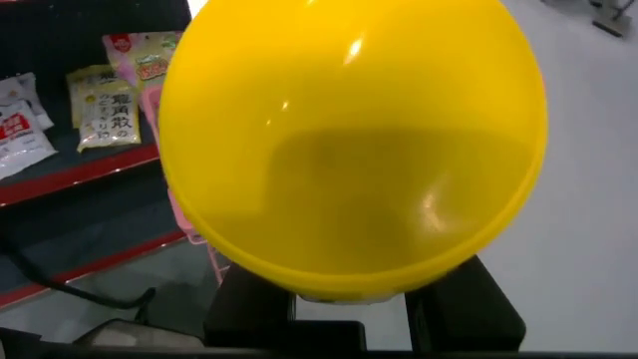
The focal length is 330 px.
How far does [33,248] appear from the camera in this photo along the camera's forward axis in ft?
3.379

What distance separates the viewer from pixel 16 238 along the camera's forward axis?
3.391 feet

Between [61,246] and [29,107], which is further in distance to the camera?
[61,246]

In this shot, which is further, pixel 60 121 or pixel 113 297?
pixel 113 297

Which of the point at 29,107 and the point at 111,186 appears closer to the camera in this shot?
the point at 29,107

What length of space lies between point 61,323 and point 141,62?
874 mm

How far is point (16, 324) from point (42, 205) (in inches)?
14.32

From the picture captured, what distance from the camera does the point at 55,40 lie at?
781 millimetres

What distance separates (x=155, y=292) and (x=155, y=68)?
30.05 inches

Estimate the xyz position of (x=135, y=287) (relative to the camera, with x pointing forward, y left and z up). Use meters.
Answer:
(1.113, 0.609, -0.352)

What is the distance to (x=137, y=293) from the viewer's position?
1110mm

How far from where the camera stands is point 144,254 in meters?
1.134

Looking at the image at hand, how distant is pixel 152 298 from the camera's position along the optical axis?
3.608 feet

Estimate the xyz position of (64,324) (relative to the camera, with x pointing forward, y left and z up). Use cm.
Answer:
(102.9, 78.2, -43.8)

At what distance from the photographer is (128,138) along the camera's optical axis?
0.769 metres

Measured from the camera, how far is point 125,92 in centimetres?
81.8

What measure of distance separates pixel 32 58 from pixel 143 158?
1.187 ft

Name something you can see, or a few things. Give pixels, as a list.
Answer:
- yellow lid (348, 140)
